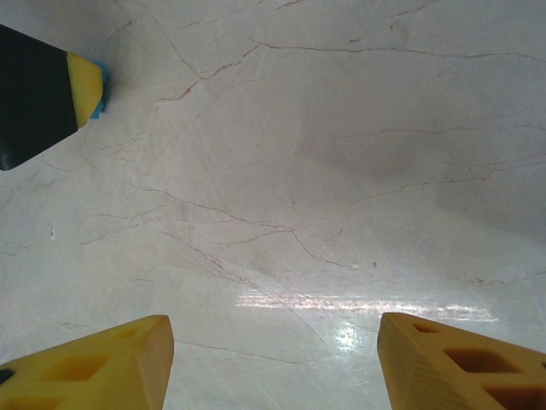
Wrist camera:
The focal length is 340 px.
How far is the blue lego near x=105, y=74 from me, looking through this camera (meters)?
About 0.194 meters.
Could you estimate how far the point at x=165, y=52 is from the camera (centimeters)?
About 17.4 centimeters.
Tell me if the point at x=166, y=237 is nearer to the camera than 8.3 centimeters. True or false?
False.
